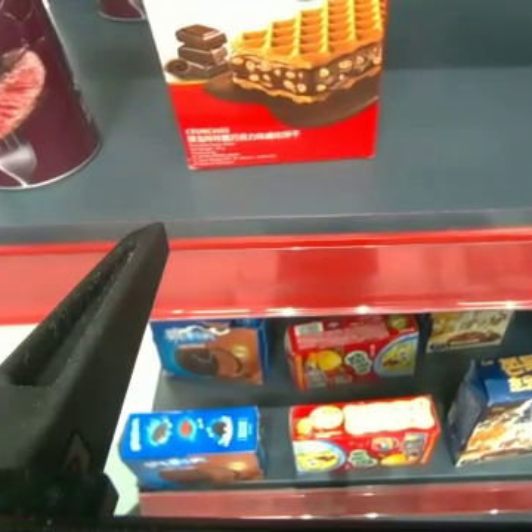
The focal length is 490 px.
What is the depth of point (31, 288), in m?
0.231
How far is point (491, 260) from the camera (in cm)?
22.7
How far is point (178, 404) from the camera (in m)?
0.588
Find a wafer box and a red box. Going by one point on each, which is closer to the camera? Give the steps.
Wafer box: pixel (268, 61), depth ≈ 21.0 cm
Red box: pixel (348, 349), depth ≈ 54.1 cm
Compare the depths: 21.0 < 54.1
Closer: wafer box
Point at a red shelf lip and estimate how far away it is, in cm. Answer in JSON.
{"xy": [426, 271], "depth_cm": 22.9}
